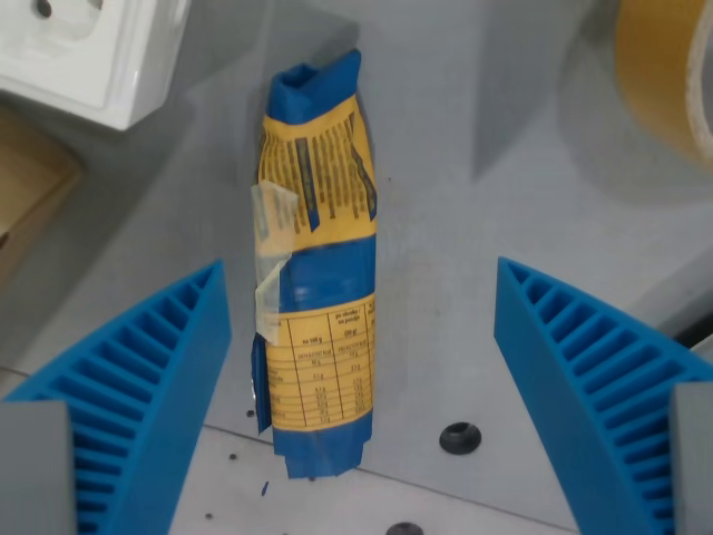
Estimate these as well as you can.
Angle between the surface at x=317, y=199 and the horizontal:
15°
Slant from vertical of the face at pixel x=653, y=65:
0°
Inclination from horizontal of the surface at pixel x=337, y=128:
45°
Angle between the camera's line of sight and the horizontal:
64°
